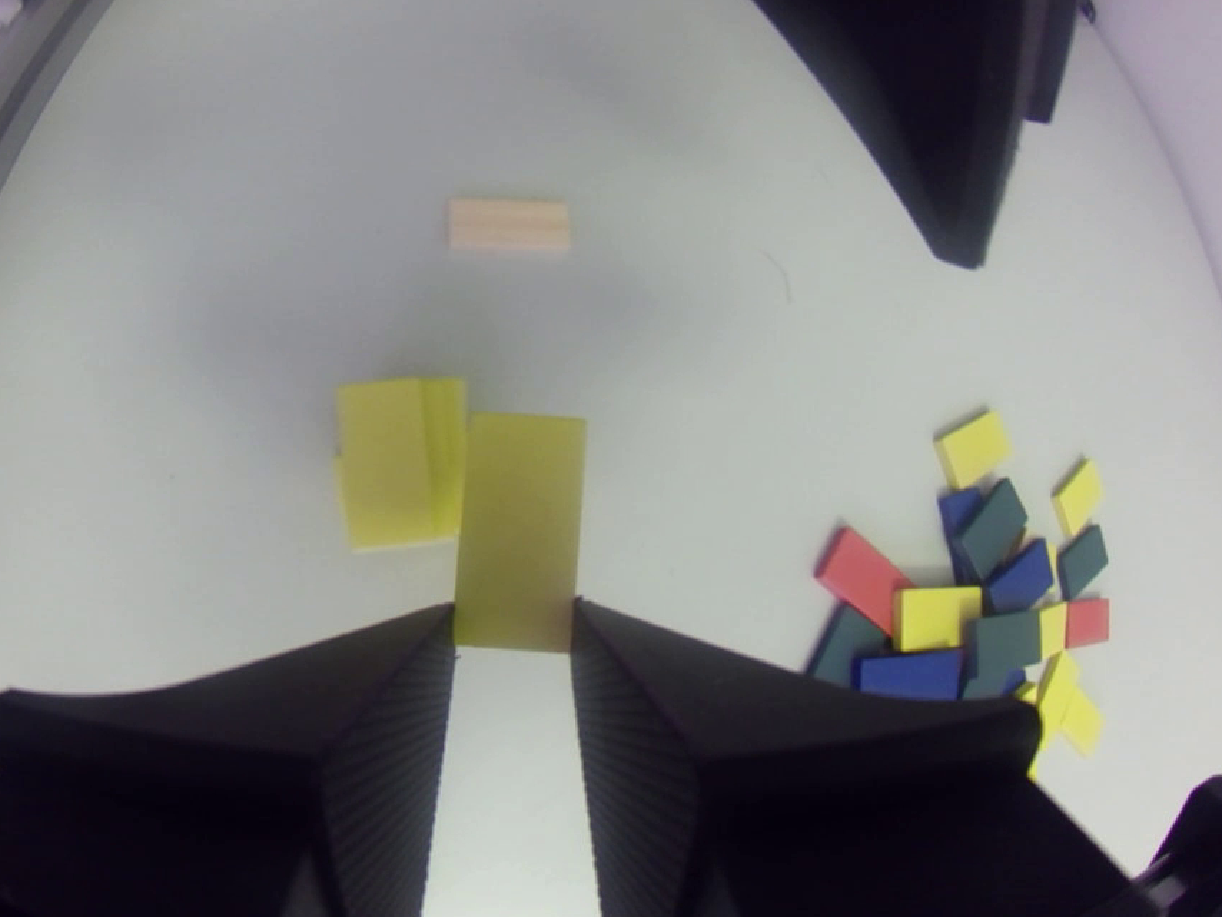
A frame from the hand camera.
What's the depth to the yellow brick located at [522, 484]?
13.4 cm
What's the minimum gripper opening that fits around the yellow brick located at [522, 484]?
2.4 cm
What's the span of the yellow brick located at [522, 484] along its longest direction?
4.7 cm
